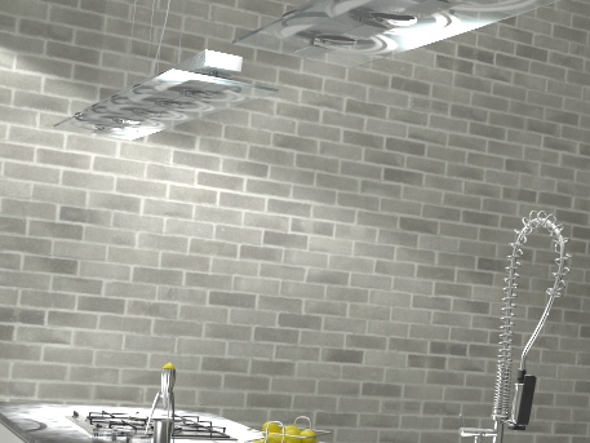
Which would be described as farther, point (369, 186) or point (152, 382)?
point (369, 186)

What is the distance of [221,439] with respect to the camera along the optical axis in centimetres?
403

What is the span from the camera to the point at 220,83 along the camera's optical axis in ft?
10.0

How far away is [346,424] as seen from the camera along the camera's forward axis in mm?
6385

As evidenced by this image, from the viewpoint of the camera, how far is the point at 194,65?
10.3 ft

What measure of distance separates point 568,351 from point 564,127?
140 centimetres

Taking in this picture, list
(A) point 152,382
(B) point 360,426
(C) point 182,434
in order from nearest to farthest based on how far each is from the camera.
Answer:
(C) point 182,434
(A) point 152,382
(B) point 360,426

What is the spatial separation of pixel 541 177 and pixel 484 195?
0.43 metres

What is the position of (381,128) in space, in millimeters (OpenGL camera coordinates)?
(493, 527, -6515)

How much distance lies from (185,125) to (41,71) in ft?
2.46

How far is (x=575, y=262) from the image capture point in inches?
276

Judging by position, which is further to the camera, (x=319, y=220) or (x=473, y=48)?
(x=473, y=48)

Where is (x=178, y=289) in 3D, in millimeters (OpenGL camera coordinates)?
(-596, -357, -6038)

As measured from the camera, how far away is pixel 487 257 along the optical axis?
677cm

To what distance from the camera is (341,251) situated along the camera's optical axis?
640cm

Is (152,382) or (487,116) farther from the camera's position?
(487,116)

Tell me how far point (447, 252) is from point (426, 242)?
0.15 m

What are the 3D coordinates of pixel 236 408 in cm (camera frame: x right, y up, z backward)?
(-31, -100, -614)

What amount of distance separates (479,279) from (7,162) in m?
2.74

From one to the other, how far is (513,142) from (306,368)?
6.17 ft

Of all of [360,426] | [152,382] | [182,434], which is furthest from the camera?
[360,426]

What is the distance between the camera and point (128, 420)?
169 inches

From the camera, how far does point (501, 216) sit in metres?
6.81
